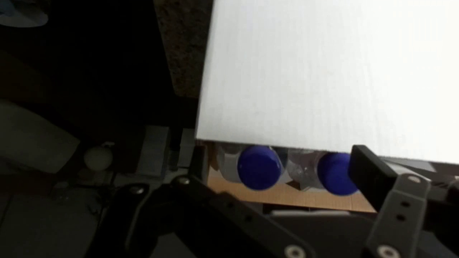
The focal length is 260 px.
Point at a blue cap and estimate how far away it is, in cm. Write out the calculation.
Pixel: (259, 162)
Edge pixels: (237, 168), (282, 168)
Apparent size = 282 - 237 = 45 px
Physical size ≈ 3.1 cm
Depth = focal length · physical size / apparent size = 260 · 3.1 / 45 = 17.9 cm
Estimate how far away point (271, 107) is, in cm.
20.5
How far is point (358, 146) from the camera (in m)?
0.15
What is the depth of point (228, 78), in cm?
21.4
